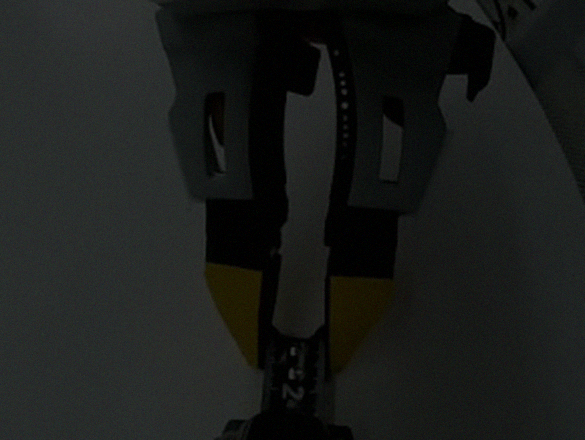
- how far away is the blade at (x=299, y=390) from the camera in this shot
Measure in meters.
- It's 0.153 metres away.
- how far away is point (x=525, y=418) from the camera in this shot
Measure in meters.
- 0.150 metres, roughly.
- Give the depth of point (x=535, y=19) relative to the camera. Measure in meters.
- 0.301 metres from the camera.
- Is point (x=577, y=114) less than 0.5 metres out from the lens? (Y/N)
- Y
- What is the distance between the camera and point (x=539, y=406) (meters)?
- 0.152 metres, roughly.
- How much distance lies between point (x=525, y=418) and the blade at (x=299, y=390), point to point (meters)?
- 0.101 metres
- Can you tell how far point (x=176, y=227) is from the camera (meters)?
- 0.211 metres.
